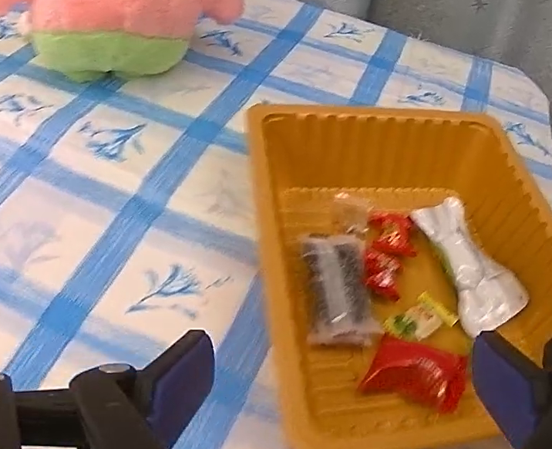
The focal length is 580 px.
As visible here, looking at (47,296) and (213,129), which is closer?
(47,296)

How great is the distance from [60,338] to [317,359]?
167 millimetres

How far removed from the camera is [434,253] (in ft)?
1.42

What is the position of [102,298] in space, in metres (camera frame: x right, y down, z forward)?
(-0.119, 0.050, 0.377)

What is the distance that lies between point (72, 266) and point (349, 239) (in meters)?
0.20

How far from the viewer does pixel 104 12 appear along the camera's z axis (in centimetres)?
46.3

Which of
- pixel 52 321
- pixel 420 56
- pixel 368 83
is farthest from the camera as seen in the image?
pixel 420 56

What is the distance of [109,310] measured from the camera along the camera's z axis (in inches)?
14.61

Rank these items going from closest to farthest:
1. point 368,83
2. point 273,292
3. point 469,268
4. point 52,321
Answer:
point 273,292
point 52,321
point 469,268
point 368,83

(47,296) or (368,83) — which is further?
(368,83)

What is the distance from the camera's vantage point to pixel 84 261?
397mm

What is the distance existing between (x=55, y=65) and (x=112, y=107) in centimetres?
7.3

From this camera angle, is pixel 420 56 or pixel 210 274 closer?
pixel 210 274

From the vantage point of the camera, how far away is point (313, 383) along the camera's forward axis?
346mm

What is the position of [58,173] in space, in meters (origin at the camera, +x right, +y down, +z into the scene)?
(-0.181, -0.041, 0.452)

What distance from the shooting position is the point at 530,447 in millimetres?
70

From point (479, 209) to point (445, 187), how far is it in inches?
1.62

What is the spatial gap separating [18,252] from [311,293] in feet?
0.70

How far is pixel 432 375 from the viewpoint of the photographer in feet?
1.06

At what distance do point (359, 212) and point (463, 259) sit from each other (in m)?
0.09

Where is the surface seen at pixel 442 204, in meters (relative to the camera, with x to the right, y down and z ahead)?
(0.129, -0.015, 0.436)

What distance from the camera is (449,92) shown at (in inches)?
24.48

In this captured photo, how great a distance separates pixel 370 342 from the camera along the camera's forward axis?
364mm
